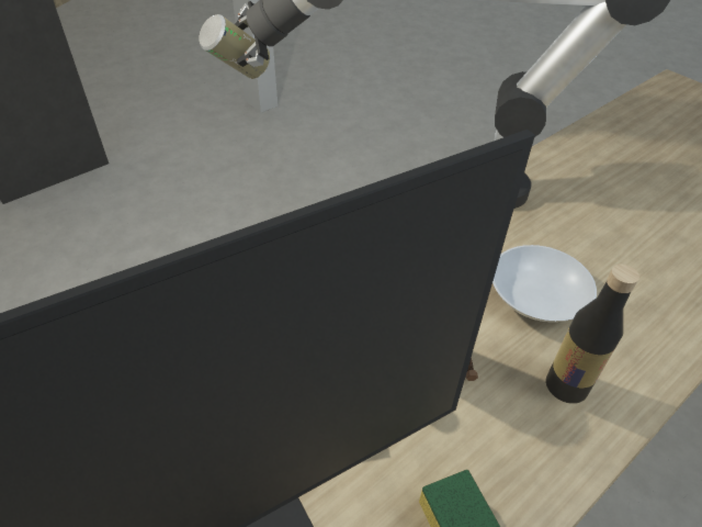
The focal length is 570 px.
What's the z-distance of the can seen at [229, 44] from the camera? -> 999 millimetres
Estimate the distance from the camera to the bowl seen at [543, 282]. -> 949 millimetres
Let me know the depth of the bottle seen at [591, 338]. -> 698 millimetres
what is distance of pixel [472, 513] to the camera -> 646 millimetres
